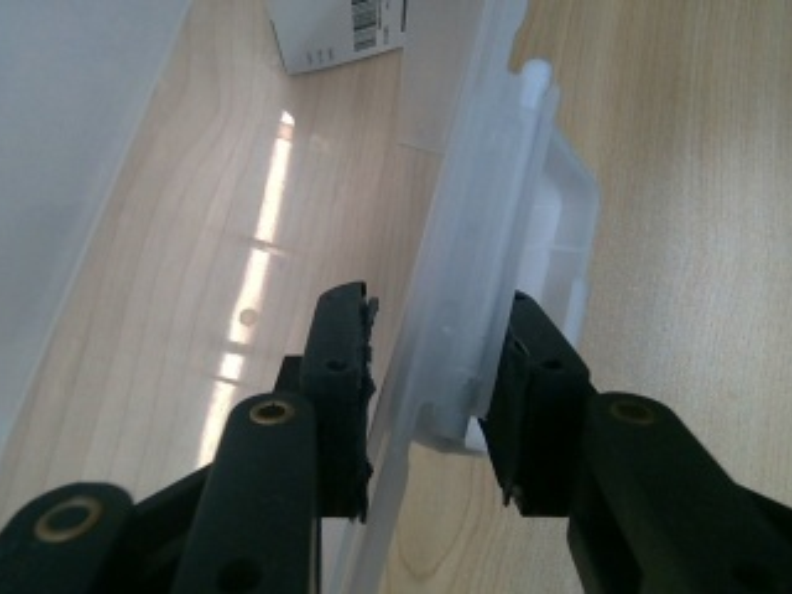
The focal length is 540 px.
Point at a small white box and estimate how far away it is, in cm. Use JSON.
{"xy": [332, 30], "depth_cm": 18.4}
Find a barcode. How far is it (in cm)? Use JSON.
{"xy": [365, 25], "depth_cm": 18.6}
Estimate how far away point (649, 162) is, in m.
0.189
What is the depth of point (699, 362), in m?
0.176
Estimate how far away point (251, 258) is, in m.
0.184
